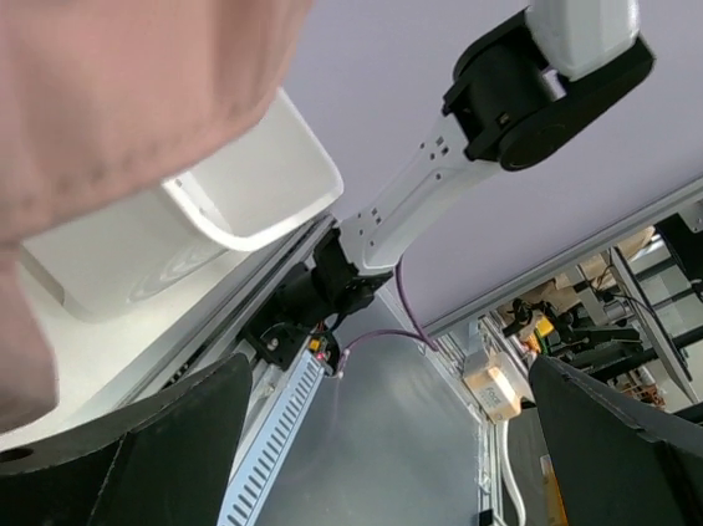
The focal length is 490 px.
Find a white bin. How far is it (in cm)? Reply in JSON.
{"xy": [103, 261], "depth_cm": 33.9}
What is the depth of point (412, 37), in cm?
73.6
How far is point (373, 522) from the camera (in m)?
0.560
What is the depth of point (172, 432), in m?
0.096
